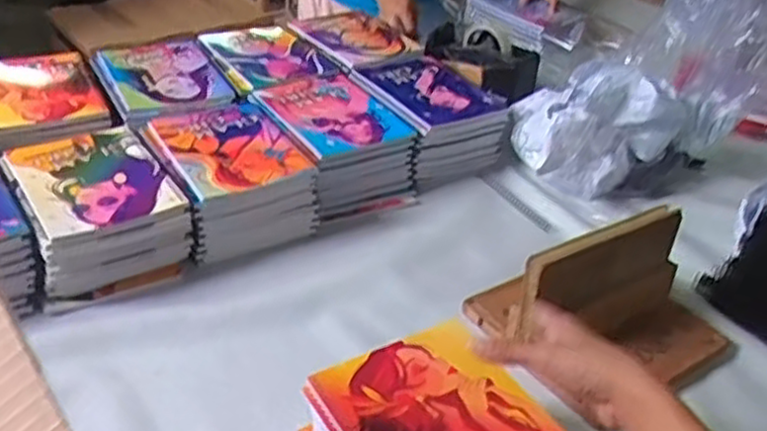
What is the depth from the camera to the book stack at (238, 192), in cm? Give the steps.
Edges: (211, 108), (273, 246)
Physical size across the line of sight ≈ 19.3 cm
Size in the image = √((273 − 211)² + (246 − 108)²) = 151 px
Focal length ≈ 740 px
Depth = focal length × physical size / size in the image = 740 × 19.3 / 151 = 94.6 cm
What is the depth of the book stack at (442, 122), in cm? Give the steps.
Edges: (408, 57), (477, 172)
Physical size across the line of sight ≈ 20.6 cm
Size in the image = √((477 − 408)² + (172 − 57)²) = 134 px
Depth = focal length × physical size / size in the image = 740 × 20.6 / 134 = 113.8 cm
